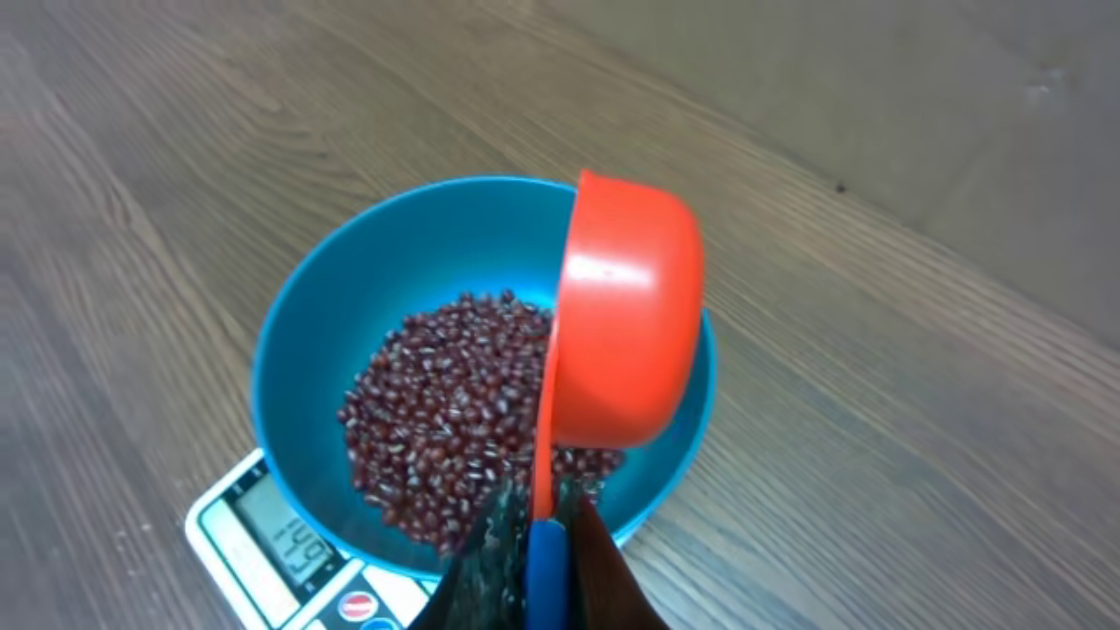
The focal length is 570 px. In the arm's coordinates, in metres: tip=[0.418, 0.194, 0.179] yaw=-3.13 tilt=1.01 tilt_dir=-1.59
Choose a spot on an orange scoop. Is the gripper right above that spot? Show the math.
Orange scoop: pixel (622, 315)
Spot straight below the gripper: (533, 622)
Gap right in the picture ≈ 0.011 m
Gap up in the picture ≈ 0.034 m
Picture right, in the arm's axes = (cos(yaw), sin(yaw)) = (cos(-3.13), sin(-3.13)) = (-1.000, -0.012)
Picture up, in the arm's axes = (-sin(yaw), cos(yaw)) = (0.012, -1.000)
Move = gap right × picture right + gap up × picture up = 0.011 × (-1.000, -0.012) + 0.034 × (0.012, -1.000) = (-0.011, -0.034) m
Target = tip + move = (0.418, 0.194) + (-0.011, -0.034) = (0.407, 0.160) m
Distance to move = √((-0.011)² + (-0.034)²) = 0.036 m
Lined up (within 0.02 m)? 0.036 ≥ 0.02, so no
